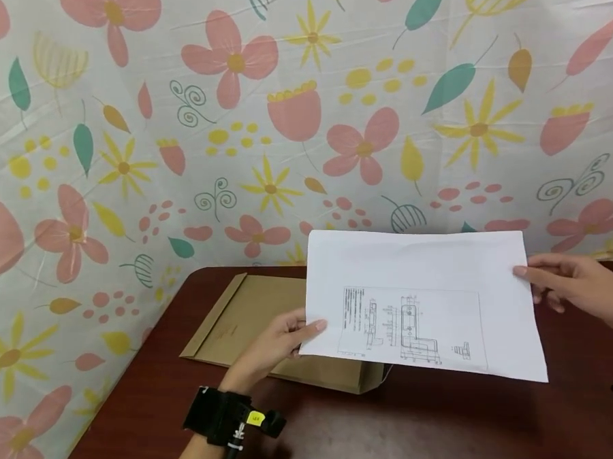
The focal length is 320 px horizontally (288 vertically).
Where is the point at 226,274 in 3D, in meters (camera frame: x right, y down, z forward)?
(-0.209, 0.130, 0.845)

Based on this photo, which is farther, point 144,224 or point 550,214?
point 144,224

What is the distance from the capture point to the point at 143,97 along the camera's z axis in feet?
1.774

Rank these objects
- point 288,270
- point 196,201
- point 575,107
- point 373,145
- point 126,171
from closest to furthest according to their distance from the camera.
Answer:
point 575,107 < point 373,145 < point 126,171 < point 196,201 < point 288,270

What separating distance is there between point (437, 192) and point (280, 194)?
28.8 cm

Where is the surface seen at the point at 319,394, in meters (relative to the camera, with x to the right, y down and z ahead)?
(0.021, 0.287, 0.501)

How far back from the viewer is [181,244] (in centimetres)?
76.2

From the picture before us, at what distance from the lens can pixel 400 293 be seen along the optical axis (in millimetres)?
456

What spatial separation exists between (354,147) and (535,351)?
40.4 centimetres

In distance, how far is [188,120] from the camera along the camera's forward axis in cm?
56.1

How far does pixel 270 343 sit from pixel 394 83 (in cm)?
44.5

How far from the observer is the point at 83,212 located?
1.643 feet

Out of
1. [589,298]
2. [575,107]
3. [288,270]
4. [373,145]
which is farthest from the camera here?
[288,270]

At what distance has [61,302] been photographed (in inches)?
17.44

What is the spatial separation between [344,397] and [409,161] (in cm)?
43.9

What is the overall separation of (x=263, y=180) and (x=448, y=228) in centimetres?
36.7

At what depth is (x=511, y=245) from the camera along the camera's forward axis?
43.1 cm

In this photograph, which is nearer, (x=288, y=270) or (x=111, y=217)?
(x=111, y=217)

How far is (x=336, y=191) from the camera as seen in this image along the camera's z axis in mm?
615

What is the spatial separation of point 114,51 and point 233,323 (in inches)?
21.76

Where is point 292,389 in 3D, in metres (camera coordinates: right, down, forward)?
(-0.023, 0.285, 0.514)

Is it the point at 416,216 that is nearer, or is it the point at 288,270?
the point at 416,216

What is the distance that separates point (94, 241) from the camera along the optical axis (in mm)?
514
